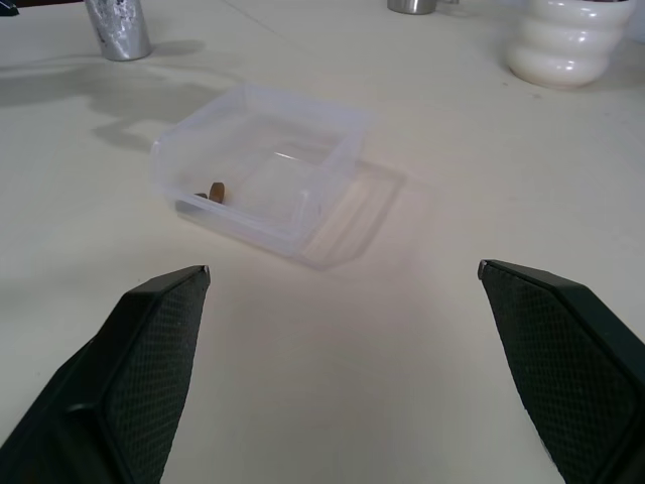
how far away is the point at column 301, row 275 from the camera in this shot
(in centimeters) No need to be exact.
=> About 21 cm from the camera.
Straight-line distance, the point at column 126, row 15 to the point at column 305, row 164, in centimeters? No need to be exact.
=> approx 28 cm
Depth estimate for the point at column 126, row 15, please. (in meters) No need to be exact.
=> It's roughly 0.40 m from the lens.
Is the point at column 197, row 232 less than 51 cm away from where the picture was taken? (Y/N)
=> Y
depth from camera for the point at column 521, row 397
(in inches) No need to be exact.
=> Approximately 3 in.
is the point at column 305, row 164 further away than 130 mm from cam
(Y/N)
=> Y
